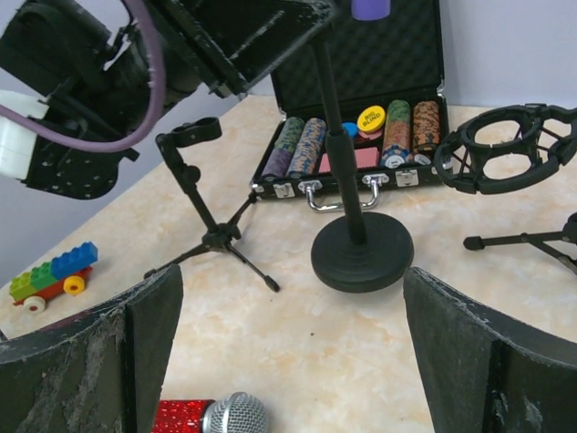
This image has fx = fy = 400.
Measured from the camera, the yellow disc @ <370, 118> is 66cm away.
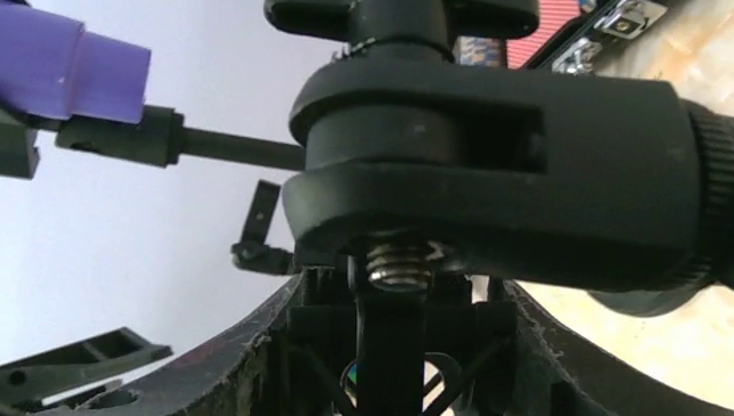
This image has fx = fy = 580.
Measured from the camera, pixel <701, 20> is 27cm away.
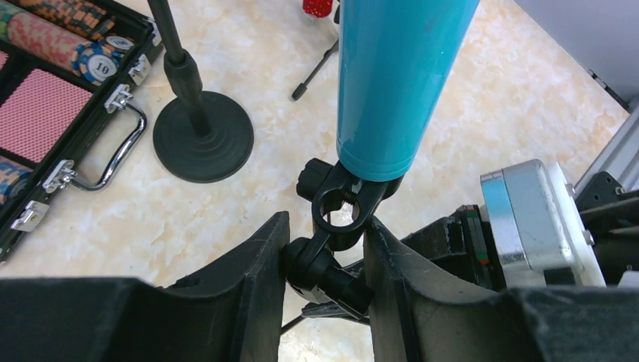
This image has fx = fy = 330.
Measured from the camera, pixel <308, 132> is 41cm away.
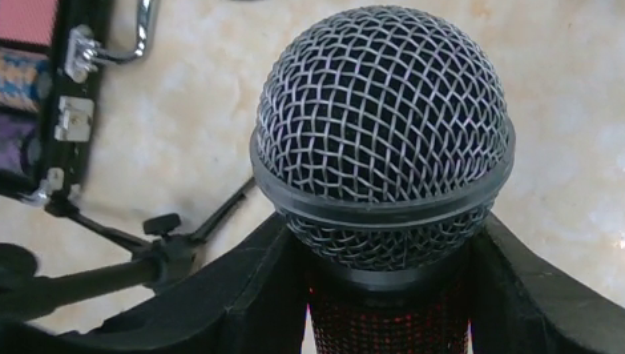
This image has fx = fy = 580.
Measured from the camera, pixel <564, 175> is 29cm away.
